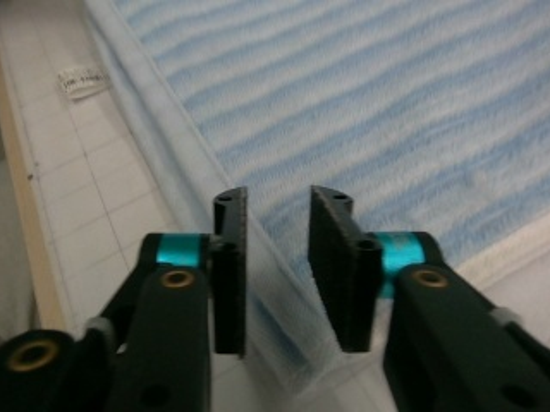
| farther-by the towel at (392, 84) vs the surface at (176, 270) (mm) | 109 |
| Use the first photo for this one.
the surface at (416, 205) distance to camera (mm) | 139 |
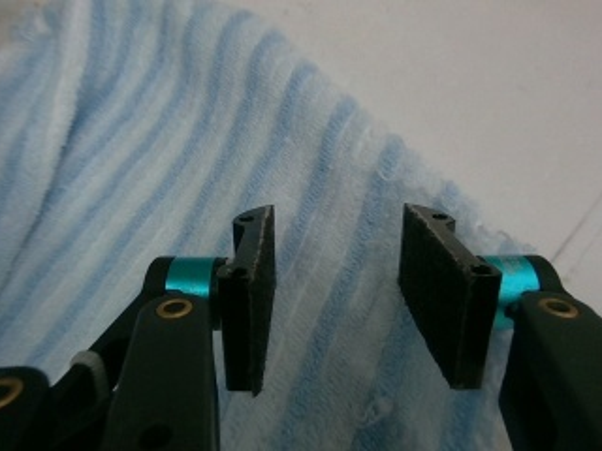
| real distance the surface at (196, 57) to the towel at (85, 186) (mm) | 69 |
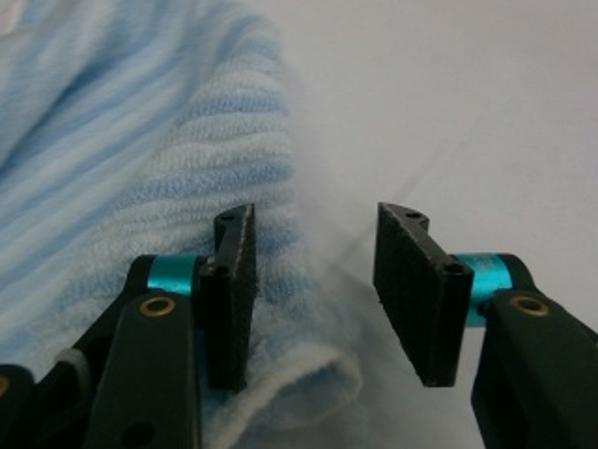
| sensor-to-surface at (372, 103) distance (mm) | 145 |
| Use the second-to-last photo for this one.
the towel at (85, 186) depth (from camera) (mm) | 149 |
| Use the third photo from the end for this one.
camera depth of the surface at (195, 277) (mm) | 64 |
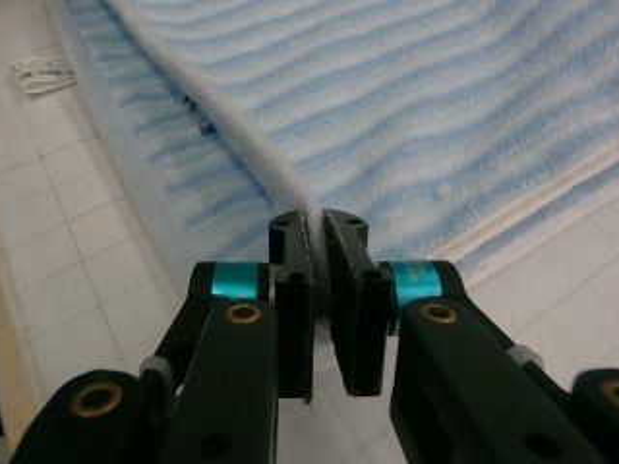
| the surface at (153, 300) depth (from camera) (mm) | 135 |
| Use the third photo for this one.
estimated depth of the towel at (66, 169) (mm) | 114 |
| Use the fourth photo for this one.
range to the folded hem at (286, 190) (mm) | 127 |
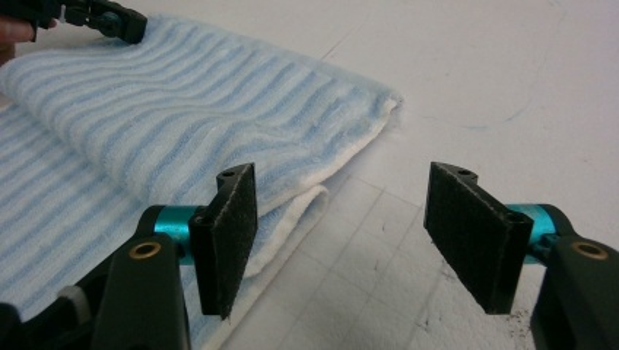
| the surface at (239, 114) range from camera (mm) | 201 |
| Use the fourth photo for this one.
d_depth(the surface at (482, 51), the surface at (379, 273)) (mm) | 144 |
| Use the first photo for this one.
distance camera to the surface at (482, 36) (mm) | 189 |
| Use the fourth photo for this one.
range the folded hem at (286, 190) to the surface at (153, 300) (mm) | 57 |
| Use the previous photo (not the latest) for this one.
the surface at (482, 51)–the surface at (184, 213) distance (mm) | 173 |
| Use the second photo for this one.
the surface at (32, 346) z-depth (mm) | 102 |
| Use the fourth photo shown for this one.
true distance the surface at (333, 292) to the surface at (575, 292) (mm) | 99 |
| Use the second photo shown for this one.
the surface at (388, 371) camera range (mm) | 105 |
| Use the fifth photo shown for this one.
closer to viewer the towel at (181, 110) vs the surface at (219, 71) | towel at (181, 110) |
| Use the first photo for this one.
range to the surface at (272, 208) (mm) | 134 |
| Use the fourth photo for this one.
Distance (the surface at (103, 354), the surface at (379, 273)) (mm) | 94 |
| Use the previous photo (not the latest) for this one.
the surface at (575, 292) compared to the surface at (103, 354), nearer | surface at (103, 354) |
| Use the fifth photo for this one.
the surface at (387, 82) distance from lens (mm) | 209 |
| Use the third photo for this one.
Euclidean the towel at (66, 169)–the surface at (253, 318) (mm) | 73 |
